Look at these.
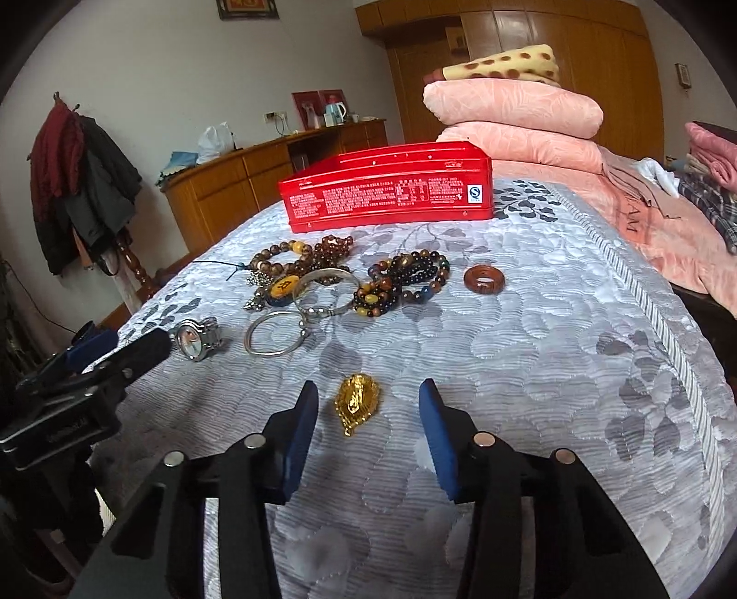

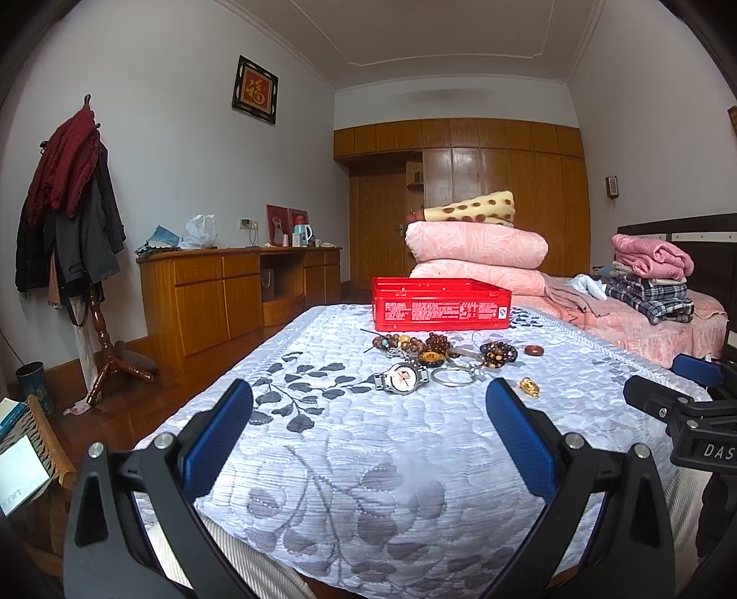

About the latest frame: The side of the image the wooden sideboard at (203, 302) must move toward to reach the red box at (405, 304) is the right.
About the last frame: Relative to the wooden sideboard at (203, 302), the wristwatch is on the right in the image.
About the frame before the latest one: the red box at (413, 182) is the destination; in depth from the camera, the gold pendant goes farther
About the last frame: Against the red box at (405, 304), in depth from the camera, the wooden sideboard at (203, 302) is farther.
